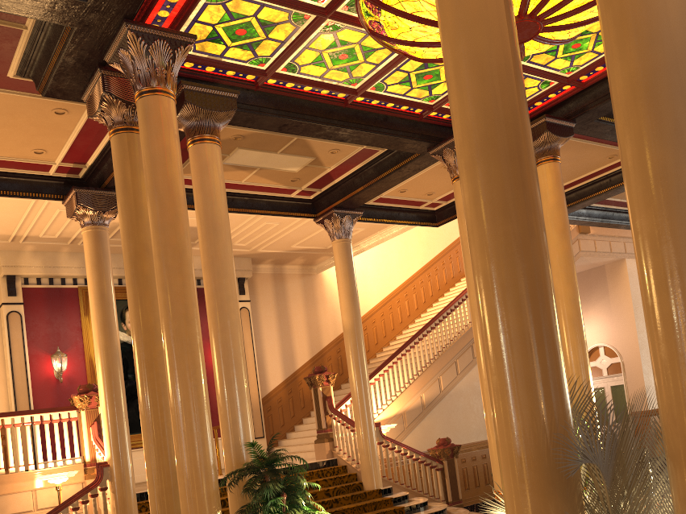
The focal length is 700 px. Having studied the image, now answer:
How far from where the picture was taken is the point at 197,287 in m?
16.2

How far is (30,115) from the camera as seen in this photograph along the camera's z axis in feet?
28.7

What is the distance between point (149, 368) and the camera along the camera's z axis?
6.88 metres

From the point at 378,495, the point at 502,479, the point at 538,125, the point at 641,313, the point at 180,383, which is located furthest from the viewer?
the point at 641,313

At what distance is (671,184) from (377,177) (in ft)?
30.2

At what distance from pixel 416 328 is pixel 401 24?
1267cm

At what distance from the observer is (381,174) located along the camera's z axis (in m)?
11.5

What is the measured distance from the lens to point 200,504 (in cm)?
592

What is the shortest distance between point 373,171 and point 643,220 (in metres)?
9.20

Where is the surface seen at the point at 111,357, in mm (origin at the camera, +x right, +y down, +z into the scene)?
(-3207, 1406, 9849)

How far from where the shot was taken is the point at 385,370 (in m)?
14.1

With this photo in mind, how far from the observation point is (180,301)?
20.8 ft

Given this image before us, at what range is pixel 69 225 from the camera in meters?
13.0

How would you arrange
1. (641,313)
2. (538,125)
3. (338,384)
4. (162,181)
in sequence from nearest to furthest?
1. (162,181)
2. (538,125)
3. (338,384)
4. (641,313)

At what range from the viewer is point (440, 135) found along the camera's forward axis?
34.0 feet

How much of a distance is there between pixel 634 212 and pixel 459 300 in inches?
525

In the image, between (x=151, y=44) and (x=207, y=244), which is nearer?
(x=151, y=44)

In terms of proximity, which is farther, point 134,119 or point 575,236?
point 575,236

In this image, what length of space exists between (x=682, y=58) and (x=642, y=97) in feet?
0.56

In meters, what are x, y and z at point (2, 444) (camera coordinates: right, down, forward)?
(-6.48, 3.59, 13.35)

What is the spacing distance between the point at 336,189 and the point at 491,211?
9353 mm

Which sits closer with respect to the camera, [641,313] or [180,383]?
[180,383]

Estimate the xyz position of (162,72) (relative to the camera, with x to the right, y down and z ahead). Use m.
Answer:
(-1.66, -1.65, 6.86)
